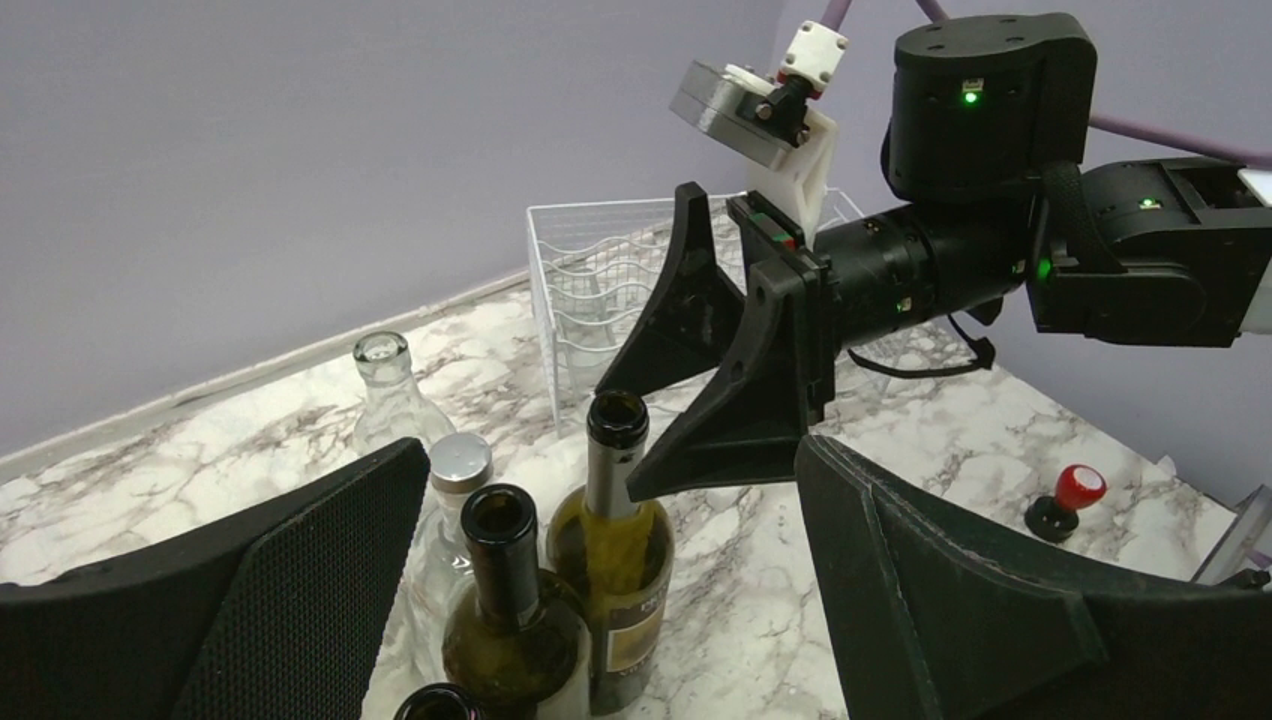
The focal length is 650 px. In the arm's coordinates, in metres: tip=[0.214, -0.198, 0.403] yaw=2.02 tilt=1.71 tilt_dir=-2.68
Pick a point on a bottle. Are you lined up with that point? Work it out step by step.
Bottle: pixel (518, 641)
Going straight down, the gripper lands: below the picture
Gap right in the picture ~ -0.036 m
Gap up in the picture ~ 0.040 m
Picture right, in the arm's axes = (cos(yaw), sin(yaw)) = (cos(2.02), sin(2.02)) = (-0.434, 0.901)
Picture up, in the arm's axes = (-sin(yaw), cos(yaw)) = (-0.901, -0.434)
Move = gap right * picture right + gap up * picture up = -0.036 * (-0.434, 0.901) + 0.040 * (-0.901, -0.434) = (-0.020, -0.050) m
Goal = tip + move = (0.214, -0.198) + (-0.020, -0.050) = (0.194, -0.248) m
Length of the move = sqrt((-0.020)**2 + (-0.050)**2) = 0.054 m
Lined up (within 0.02 m)? 0.054 >= 0.02, so no
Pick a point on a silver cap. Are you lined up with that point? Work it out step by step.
Silver cap: pixel (461, 458)
Going straight down, the gripper lands: below the picture
Gap right in the picture ~ -0.076 m
Gap up in the picture ~ 0.126 m
Picture right, in the arm's axes = (cos(yaw), sin(yaw)) = (cos(2.02), sin(2.02)) = (-0.434, 0.901)
Picture up, in the arm's axes = (-sin(yaw), cos(yaw)) = (-0.901, -0.434)
Move = gap right * picture right + gap up * picture up = -0.076 * (-0.434, 0.901) + 0.126 * (-0.901, -0.434) = (-0.081, -0.123) m
Goal = tip + move = (0.214, -0.198) + (-0.081, -0.123) = (0.133, -0.321) m
Length of the move = sqrt((-0.081)**2 + (-0.123)**2) = 0.147 m
Lined up (within 0.02 m)? 0.147 >= 0.02, so no
